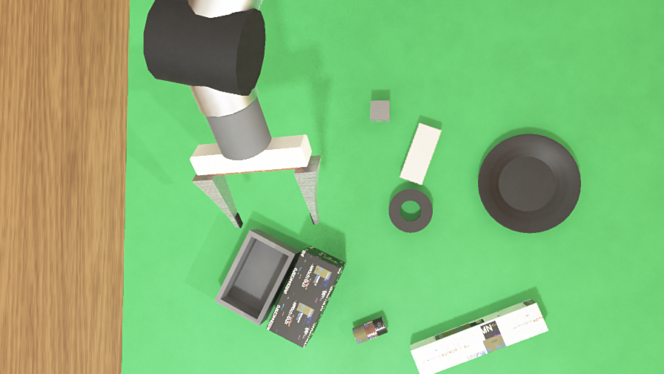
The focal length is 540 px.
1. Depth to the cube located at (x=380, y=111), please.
84.0 centimeters
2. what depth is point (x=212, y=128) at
64.3 centimeters
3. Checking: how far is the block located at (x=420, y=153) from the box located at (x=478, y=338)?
28.6 centimeters
